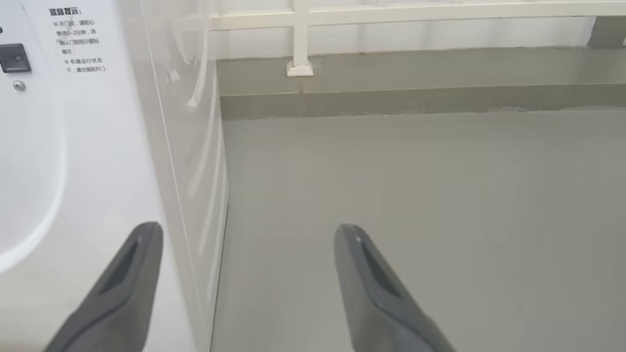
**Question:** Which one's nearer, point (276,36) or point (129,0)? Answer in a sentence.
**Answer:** Of point (276,36) and point (129,0), the shallower in depth is point (129,0).

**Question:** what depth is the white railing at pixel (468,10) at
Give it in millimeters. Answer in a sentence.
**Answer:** The distance from the camera to the white railing at pixel (468,10) is 1250 millimeters.

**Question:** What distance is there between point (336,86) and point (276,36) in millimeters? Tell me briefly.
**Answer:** Straight-line distance, point (336,86) to point (276,36): 268 millimeters.

